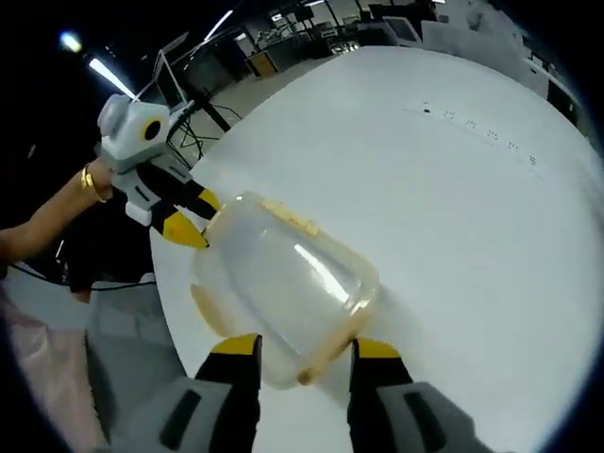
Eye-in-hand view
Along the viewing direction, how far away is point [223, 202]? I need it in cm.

About 33.9 cm.

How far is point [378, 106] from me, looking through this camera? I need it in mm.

About 292 mm.

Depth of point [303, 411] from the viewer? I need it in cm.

About 14.7 cm.

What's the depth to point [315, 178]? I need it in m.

About 0.268 m.

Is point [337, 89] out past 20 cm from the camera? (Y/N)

Y.

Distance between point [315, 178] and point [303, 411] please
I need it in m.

About 0.288 m.

